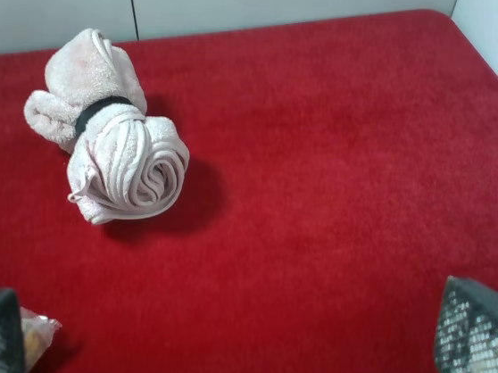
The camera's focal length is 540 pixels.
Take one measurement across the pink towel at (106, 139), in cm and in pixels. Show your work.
Physical size ≈ 17.5 cm
Edges: (52, 58), (156, 214)
Apparent size = √((156 − 52)² + (214 − 58)²) = 187 px
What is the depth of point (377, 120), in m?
0.543
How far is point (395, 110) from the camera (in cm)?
55.2
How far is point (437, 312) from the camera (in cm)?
40.3
